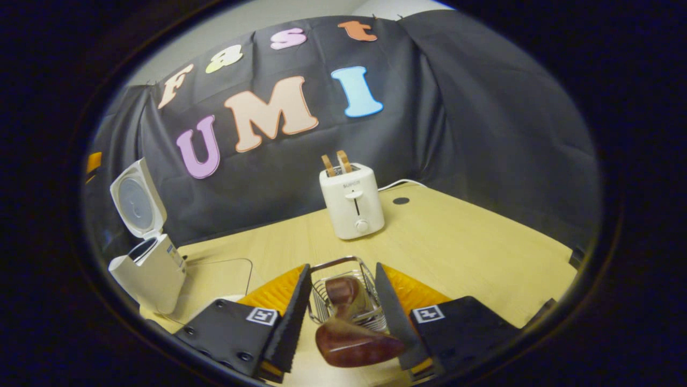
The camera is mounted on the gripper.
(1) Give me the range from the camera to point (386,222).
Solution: Point (386,222) sits about 0.450 m away.
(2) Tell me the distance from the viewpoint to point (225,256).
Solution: Estimated at 0.440 m.
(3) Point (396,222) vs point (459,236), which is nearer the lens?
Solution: Point (459,236), it seems.
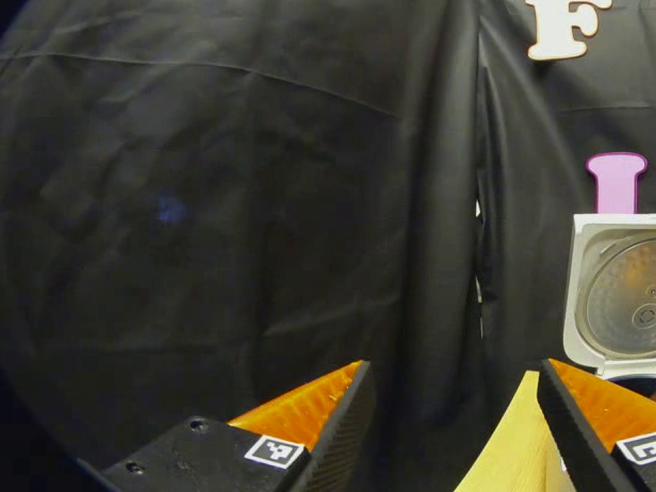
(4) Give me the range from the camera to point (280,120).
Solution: Point (280,120) sits about 0.409 m away.
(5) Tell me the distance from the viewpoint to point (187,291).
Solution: Estimated at 0.367 m.
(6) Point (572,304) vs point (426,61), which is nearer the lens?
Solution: Point (572,304), it seems.
